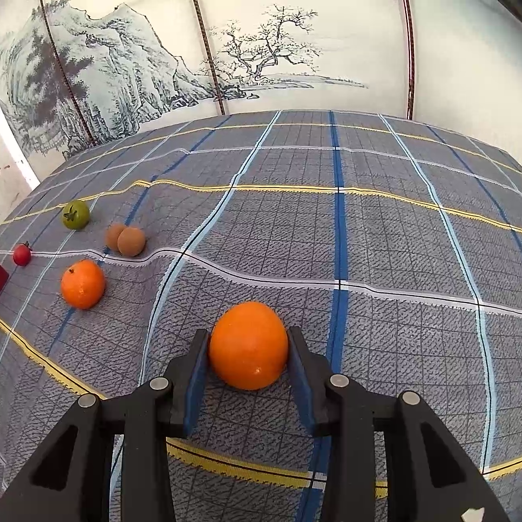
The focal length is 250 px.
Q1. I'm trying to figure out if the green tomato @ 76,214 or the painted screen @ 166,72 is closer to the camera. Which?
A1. The green tomato

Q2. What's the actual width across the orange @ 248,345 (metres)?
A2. 0.035m

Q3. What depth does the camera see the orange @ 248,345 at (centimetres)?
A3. 9.7cm

